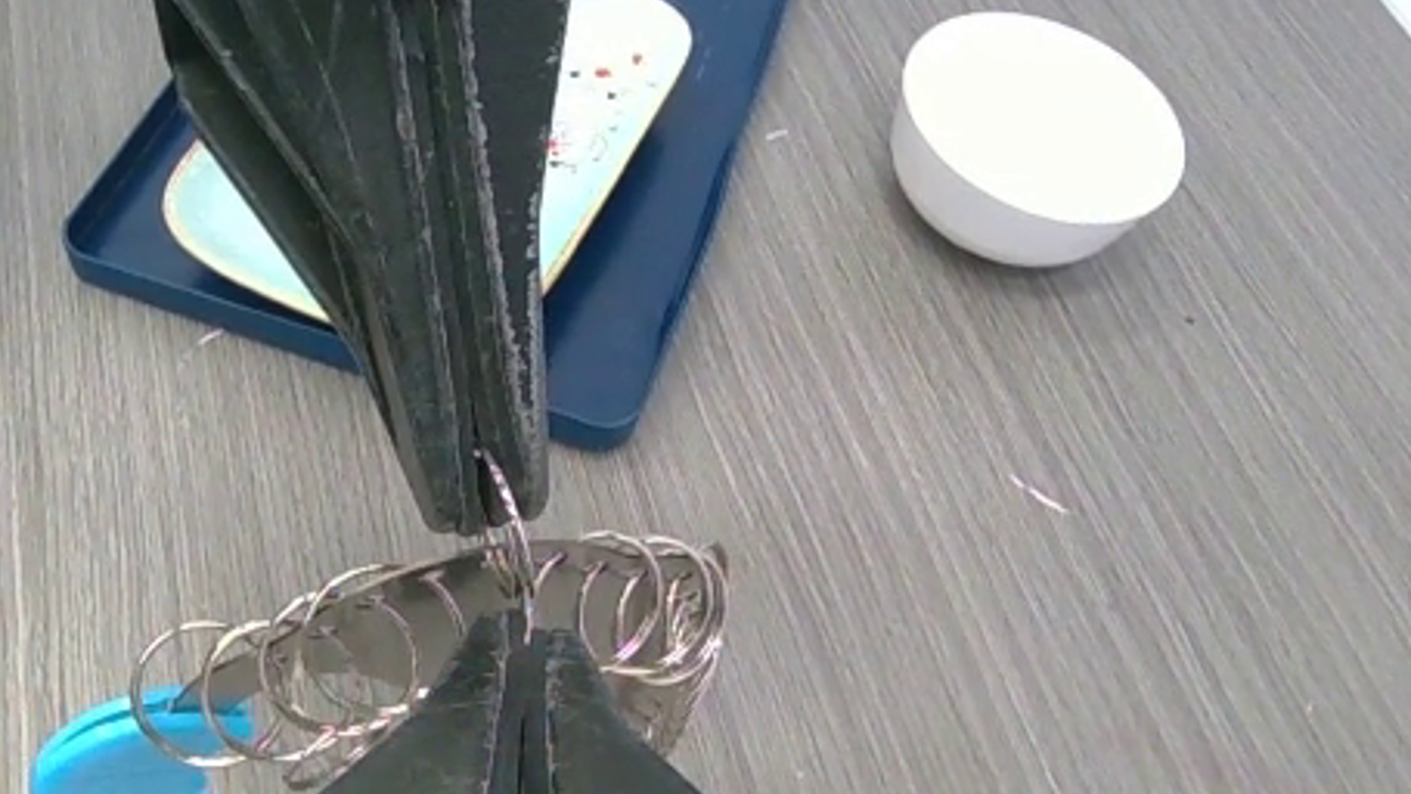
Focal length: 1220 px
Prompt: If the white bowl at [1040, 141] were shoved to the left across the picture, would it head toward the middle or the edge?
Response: the middle

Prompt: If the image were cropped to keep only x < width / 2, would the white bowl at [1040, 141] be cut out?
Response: yes

